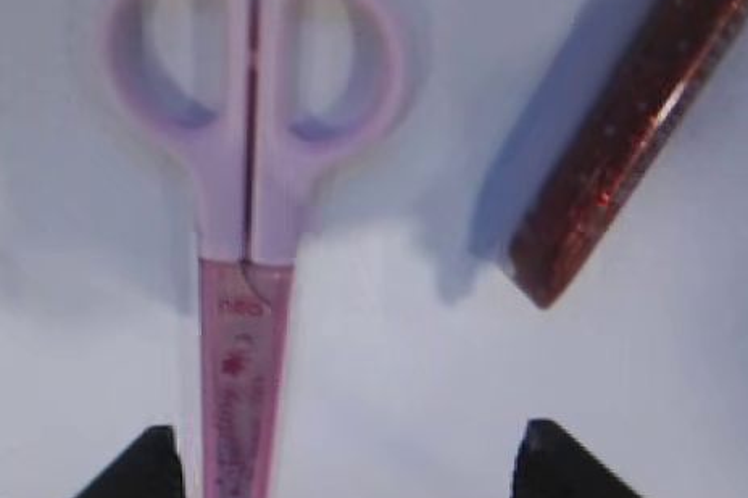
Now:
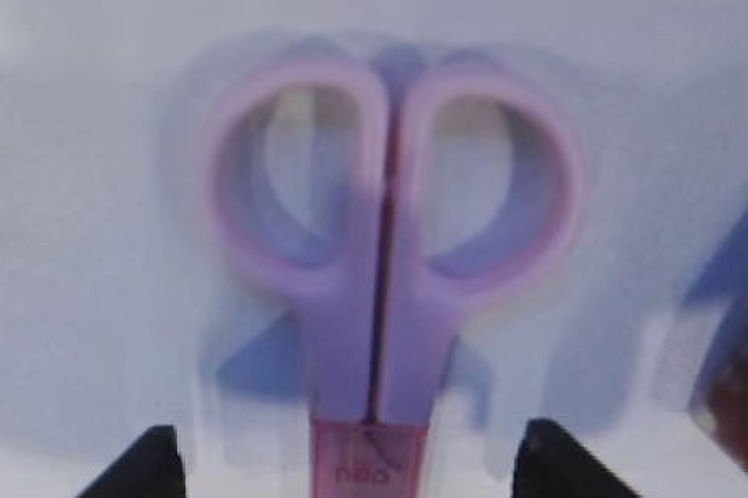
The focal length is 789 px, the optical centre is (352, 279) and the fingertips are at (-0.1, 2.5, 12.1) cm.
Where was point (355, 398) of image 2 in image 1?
[233, 241]
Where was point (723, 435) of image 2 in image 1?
[519, 277]
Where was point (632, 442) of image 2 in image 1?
[451, 287]
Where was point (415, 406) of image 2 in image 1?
[281, 250]
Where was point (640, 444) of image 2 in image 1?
[460, 290]
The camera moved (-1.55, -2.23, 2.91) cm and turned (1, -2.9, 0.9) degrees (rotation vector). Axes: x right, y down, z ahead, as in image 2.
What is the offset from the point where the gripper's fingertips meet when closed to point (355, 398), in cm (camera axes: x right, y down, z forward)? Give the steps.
Match in image 1: (233, 241)
Lens distortion: small
With the camera's turn undone = (233, 241) rotated by (-1, 2.9, -0.9) degrees = (273, 257)
Parallax in y = 257 - 398 = -141 px
Pixels from centre = 257 - 279 = -22 px
Depth = (focal length · move down - pixels from centre · move ahead) / parallax = (789 · (-2.23) - (-22) · 2.91) / (-141) = (-1759.47 - (-64.02)) / (-141) = -1695.45 / (-141) = 12.0 cm
Right of the camera = (x - centre x) · depth / focal length = (355 - 352) · 12.0 / 789 = 0.0 cm
Down from the camera = (y - centre y) · depth / focal length = (398 - 279) · 12.0 / 789 = 1.8 cm
Offset = (right, down, depth) - fingertips = (0.0, 1.8, 12.0) - (-0.1, 2.5, 12.1) = (0.1, -0.7, -0.1) cm
Would closing now pinch that exact spot? yes
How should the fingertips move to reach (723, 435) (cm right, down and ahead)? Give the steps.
Match in image 1: (519, 277)
Lens distortion: small
With the camera's turn undone = (519, 277) rotated by (-1, 2.9, -0.9) degrees = (561, 288)
Parallax in x = 561 - 723 = -162 px
Pixels from centre = 561 - 352 = 209 px
Depth = (focal length · move right - pixels from centre · move ahead) / parallax = (789 · (-1.55) - 209 · 2.91) / (-162) = (-1222.95 - 608.19) / (-162) = -1831.14 / (-162) = 11.3 cm
Right of the camera = (x - centre x) · depth / focal length = (723 - 352) · 11.3 / 789 = 5.3 cm
Down from the camera = (y - centre y) · depth / focal length = (435 - 279) · 11.3 / 789 = 2.2 cm
Offset = (right, down, depth) - fingertips = (5.3, 2.2, 11.3) - (-0.1, 2.5, 12.1) = (5.4, -0.3, -0.8) cm
Would closing now pinch that exact spot? no
